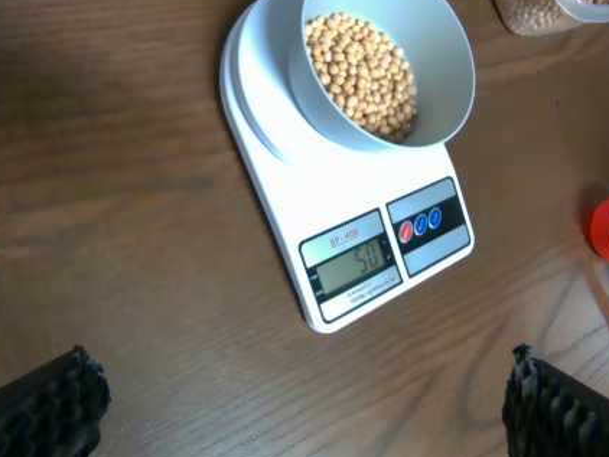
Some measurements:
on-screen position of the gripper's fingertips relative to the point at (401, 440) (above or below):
Above.
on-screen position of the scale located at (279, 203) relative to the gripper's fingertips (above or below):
Above.
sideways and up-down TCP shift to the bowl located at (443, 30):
3.4 in to the right, 1.9 in up.
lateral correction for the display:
Right.
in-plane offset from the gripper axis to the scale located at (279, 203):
0.7 in to the left, 1.9 in down.
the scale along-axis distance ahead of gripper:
7.6 in.
